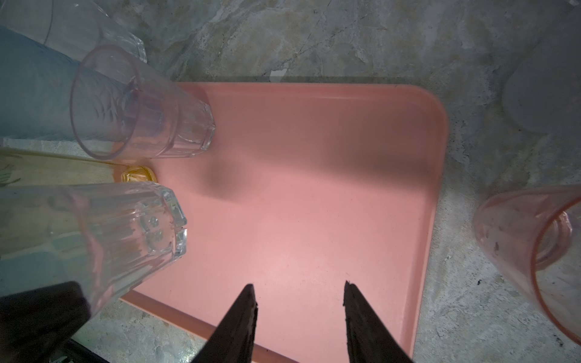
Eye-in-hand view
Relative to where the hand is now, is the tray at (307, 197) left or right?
right
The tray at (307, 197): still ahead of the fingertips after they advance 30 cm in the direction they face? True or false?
false
